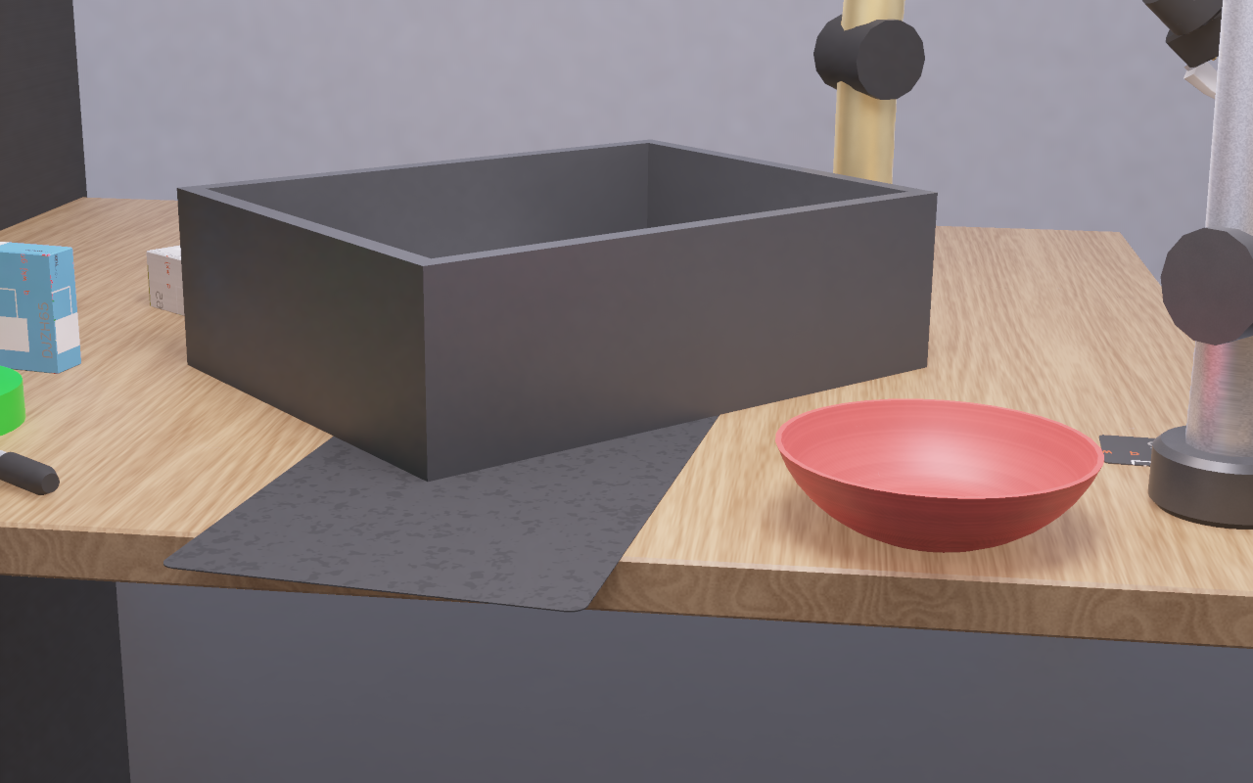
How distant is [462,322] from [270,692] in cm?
140.8

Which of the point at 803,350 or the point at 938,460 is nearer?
the point at 938,460

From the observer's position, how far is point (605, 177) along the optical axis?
1.359 m

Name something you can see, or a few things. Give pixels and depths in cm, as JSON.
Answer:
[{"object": "bowl", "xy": [938, 466], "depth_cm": 95.9}]

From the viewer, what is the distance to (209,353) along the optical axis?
115.9cm

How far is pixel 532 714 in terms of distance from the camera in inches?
86.48

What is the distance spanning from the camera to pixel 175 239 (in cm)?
160.3

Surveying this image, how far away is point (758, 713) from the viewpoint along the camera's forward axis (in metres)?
2.209

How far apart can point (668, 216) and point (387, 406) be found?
0.446 meters

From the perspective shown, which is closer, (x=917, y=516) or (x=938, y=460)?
(x=917, y=516)

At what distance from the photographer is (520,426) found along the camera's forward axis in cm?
99.6

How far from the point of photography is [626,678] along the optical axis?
7.543 ft

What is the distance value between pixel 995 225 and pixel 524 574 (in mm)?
3515

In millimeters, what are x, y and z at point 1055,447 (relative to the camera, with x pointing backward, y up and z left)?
(-928, -30, -225)

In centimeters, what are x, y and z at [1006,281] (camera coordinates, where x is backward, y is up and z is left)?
(-147.2, 9.2, -31.6)

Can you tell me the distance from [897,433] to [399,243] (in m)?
0.442

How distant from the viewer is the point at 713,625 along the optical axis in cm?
246.5

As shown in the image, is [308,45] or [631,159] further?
[308,45]
